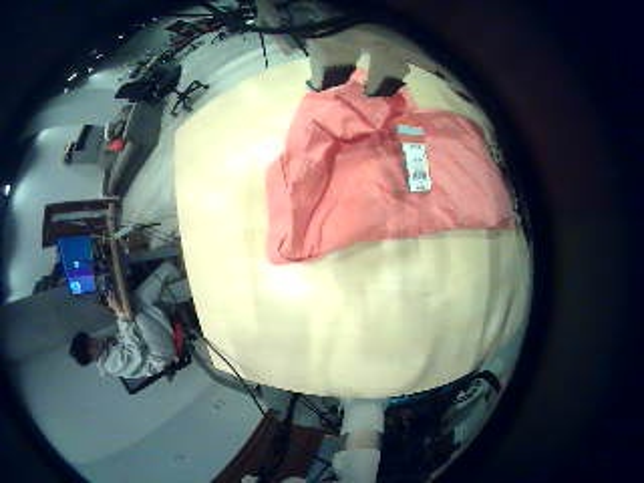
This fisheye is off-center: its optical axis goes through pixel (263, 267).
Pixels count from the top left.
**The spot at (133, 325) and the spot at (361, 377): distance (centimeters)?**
About 115.8 cm.

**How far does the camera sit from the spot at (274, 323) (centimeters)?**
It's roughly 27.6 cm from the lens.

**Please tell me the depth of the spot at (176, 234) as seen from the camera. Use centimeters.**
Depth: 159.6 cm.

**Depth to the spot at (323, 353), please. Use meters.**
Close to 0.240 m.

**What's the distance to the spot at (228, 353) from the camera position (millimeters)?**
It's about 362 mm away.

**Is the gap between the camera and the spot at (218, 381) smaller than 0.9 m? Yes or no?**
No

